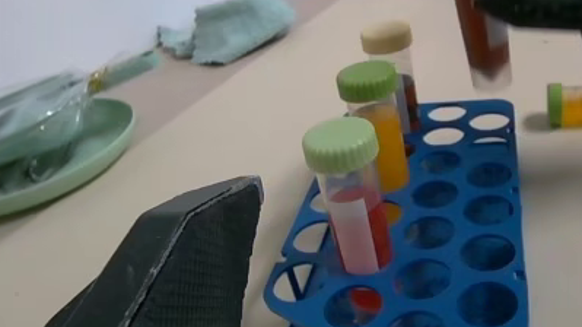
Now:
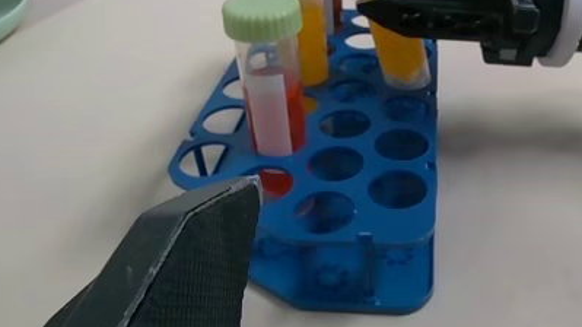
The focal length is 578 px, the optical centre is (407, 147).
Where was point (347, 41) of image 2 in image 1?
[426, 139]
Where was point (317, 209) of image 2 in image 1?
out of view
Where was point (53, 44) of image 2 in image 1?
[157, 160]
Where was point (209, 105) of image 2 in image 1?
[297, 223]
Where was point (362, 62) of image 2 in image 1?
[443, 156]
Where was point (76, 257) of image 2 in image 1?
out of view
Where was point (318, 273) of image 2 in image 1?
out of view
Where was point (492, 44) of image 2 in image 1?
moved
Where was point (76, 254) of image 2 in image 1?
out of view
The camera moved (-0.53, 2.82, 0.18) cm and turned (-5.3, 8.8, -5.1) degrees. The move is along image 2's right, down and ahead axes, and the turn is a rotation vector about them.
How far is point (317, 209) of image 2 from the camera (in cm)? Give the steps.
Match in image 1: out of view, so can't triangulate
Estimated depth ≈ 26.3 cm
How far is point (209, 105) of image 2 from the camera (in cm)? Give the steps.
Match in image 1: (297, 223)
Lens distortion: small
Without the rotation = (297, 223) rotated by (5.3, -8.8, 5.1) degrees = (198, 157)
Disparity in y = 157 - 105 = 52 px
Pixels from centre = 157 - 147 = 10 px
Depth = (focal length × move down - pixels from centre × move ahead) / disparity = (578 × 2.82 - 10 × 0.18) / 52 = (1629.96 - 1.8) / 52 = 1628.16 / 52 = 31.3 cm
